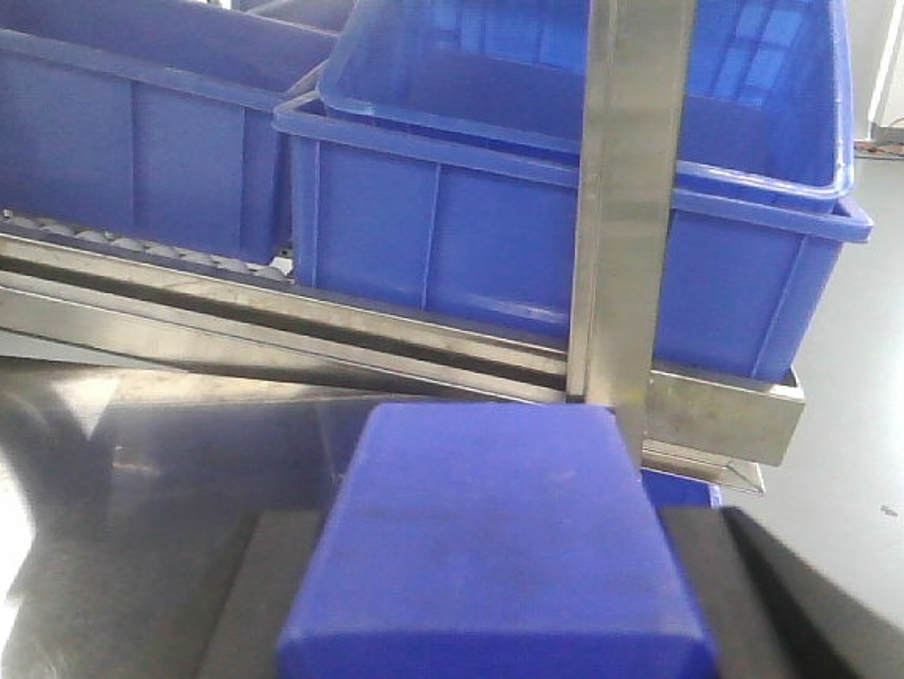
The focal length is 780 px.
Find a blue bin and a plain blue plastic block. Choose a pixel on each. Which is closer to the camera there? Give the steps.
Blue bin: pixel (130, 113), depth ~ 69.2 cm
Plain blue plastic block: pixel (495, 599), depth ~ 7.8 cm
Compare the depths: 7.8 < 69.2
Answer: plain blue plastic block
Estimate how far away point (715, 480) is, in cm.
68.1
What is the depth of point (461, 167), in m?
0.613
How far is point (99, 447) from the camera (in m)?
0.561
